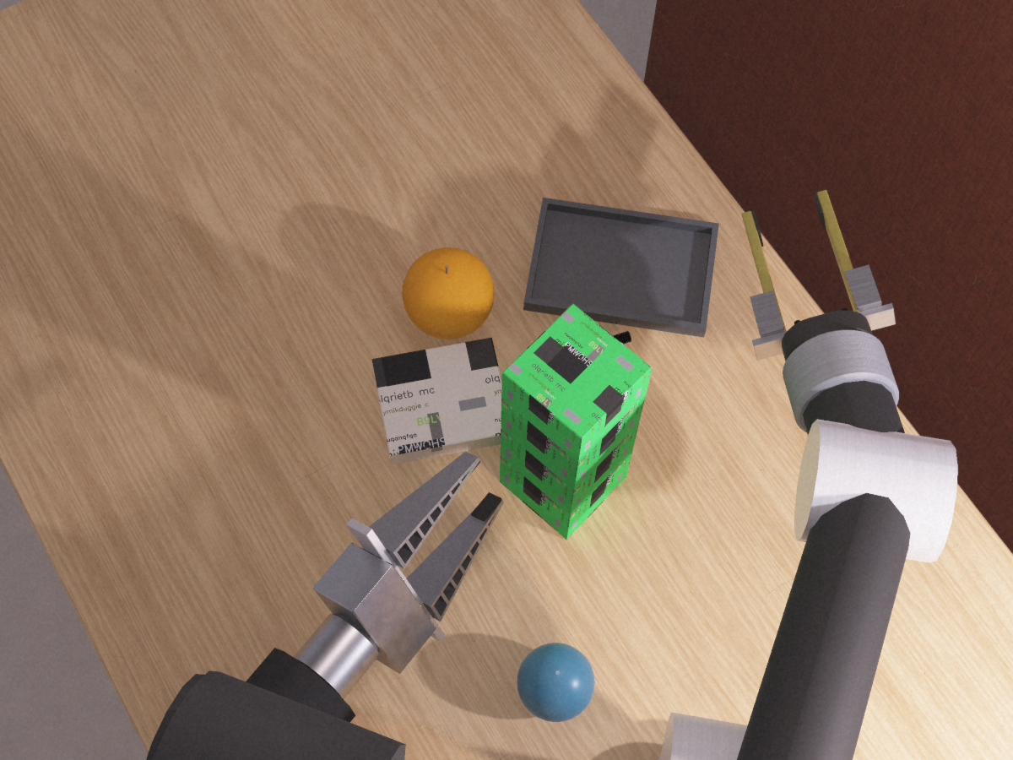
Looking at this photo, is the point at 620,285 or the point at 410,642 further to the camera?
the point at 620,285

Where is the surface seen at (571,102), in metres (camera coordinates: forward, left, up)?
(1.340, -0.058, 0.247)

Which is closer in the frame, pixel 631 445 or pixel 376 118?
pixel 631 445

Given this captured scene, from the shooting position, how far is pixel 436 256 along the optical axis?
119.8cm

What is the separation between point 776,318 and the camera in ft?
3.625

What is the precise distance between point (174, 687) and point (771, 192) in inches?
45.74

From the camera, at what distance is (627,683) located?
112.1 centimetres

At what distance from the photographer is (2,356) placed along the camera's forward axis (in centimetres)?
122.7

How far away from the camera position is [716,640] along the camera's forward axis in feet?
3.725

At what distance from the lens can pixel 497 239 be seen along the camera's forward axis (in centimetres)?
128.0

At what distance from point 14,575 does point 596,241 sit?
1178mm

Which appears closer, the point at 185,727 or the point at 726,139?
the point at 185,727

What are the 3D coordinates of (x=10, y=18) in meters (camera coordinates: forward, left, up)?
(1.371, 0.452, 0.330)

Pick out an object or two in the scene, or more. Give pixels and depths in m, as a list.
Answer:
- box (570, 420): 0.987 m

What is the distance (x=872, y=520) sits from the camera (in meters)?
0.960

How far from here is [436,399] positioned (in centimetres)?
119.4

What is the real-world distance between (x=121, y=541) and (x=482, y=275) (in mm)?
349

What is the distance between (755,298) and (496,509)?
0.826ft
